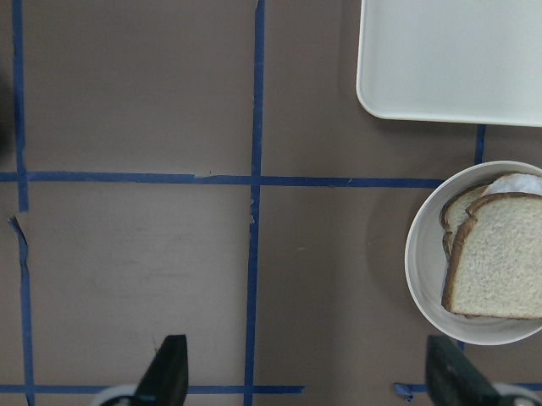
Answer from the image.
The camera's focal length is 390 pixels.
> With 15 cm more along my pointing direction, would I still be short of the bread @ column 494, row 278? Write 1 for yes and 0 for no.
1
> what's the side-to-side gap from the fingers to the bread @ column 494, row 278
Right 0.217 m
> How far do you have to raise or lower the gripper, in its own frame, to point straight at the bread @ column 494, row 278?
Down 0.049 m
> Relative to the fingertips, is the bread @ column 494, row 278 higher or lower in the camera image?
Higher
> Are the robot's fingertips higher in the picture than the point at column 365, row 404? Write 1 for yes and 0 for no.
1
